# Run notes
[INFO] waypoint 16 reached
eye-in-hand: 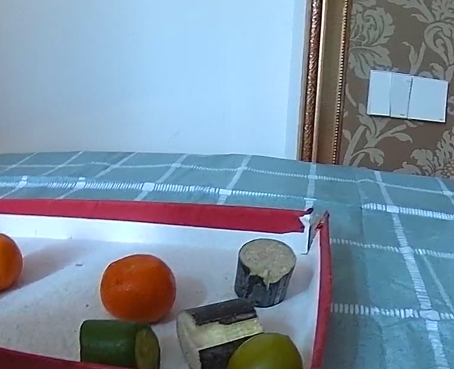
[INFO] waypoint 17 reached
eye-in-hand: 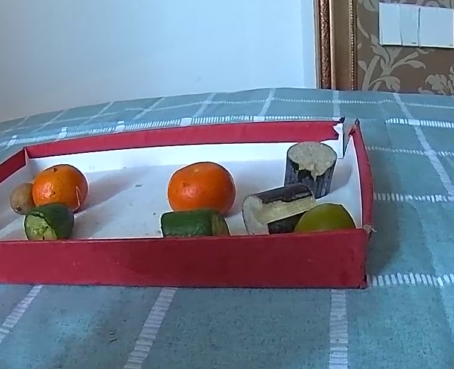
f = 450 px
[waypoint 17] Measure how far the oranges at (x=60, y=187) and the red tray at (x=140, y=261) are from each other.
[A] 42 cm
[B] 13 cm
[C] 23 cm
B
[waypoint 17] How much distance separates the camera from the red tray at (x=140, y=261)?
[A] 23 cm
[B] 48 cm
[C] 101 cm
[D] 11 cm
A
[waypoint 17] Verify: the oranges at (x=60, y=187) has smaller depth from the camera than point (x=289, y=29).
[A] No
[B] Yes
B
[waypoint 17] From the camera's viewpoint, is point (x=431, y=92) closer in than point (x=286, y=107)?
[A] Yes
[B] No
B
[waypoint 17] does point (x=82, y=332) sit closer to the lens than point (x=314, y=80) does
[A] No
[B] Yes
B
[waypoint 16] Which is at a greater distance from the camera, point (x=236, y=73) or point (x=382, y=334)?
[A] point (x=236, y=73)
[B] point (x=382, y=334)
A
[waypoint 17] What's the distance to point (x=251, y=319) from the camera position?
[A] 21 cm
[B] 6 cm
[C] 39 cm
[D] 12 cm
A
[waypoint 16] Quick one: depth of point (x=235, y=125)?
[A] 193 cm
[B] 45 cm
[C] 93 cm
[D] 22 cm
C
